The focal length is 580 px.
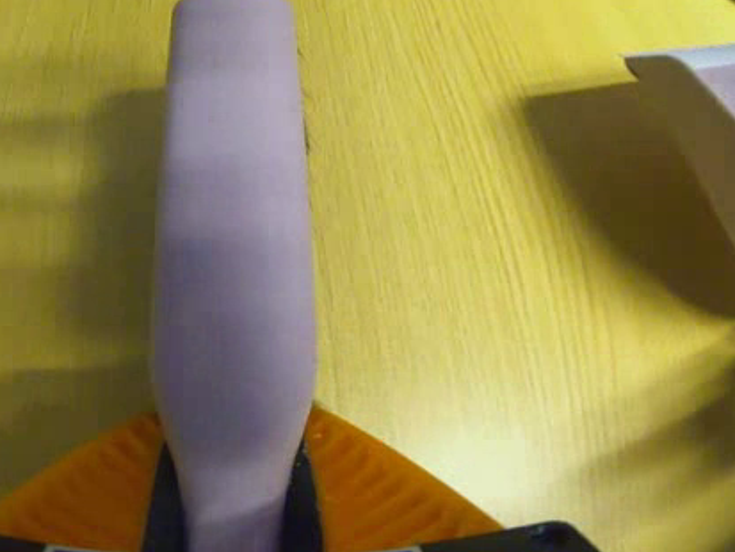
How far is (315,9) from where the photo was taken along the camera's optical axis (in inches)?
9.25

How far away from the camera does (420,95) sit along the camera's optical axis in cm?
23.2

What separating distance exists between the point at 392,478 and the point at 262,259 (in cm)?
6.0

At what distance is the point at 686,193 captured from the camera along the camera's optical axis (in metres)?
0.25

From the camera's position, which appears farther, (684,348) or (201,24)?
(684,348)

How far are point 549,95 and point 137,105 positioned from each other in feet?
0.61

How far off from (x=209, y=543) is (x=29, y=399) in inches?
4.09

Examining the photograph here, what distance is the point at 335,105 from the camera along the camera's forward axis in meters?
0.22

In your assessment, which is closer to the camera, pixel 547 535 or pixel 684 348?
pixel 547 535

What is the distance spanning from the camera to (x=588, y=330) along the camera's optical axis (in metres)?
0.21

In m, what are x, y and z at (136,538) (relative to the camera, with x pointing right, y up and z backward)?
(-0.036, -0.056, -0.086)

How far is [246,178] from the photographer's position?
0.376 ft

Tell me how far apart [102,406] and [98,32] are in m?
0.18

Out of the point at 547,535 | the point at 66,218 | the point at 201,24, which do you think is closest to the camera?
the point at 547,535

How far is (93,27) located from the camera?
20.8 cm

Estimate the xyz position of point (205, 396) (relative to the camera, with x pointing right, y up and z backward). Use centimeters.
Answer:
(-3.0, -2.7, -10.6)

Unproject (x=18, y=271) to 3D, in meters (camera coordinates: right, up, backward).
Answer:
(-0.121, -0.004, -0.174)

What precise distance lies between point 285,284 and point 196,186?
3.0cm

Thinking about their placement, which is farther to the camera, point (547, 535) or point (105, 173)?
point (105, 173)

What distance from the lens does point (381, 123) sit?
22.2 centimetres

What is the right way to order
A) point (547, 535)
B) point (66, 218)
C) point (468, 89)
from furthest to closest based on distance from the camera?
point (468, 89) > point (66, 218) > point (547, 535)

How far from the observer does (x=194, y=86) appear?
0.389 ft

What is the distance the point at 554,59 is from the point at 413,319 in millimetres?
165
